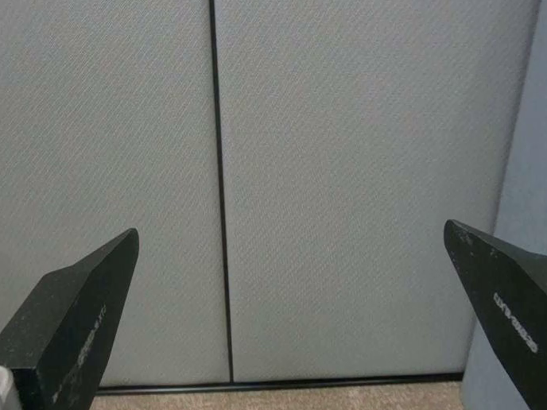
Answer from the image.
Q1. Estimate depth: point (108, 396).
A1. 66.3 cm

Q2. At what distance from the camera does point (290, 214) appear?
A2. 56.9 cm

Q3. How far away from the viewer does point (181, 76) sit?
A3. 50.5 cm

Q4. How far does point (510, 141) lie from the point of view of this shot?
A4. 55.1 cm

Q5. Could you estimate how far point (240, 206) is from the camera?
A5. 56.0 cm

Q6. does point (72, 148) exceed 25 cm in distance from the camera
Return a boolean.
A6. true

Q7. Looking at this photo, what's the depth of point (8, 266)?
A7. 58.3 cm

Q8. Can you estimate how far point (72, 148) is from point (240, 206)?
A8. 24.0 cm

